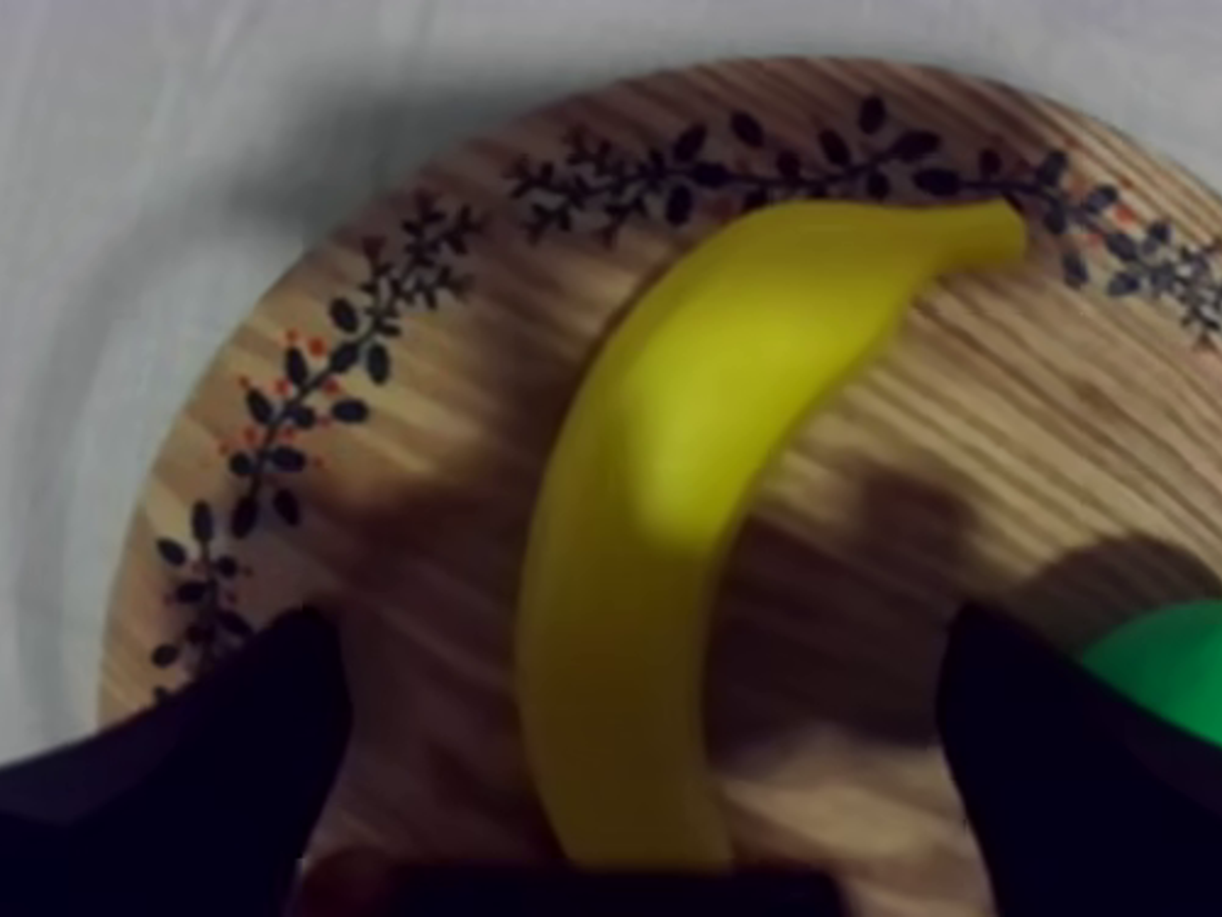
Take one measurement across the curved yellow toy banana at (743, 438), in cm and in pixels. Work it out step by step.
True span ≈ 11.5 cm
Edge pixels: (557, 827), (856, 205)
Span in the image = √((856 − 557)² + (827 − 205)²) = 690 px
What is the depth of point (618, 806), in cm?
14.9
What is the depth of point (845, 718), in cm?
17.6
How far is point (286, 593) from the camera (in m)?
0.175
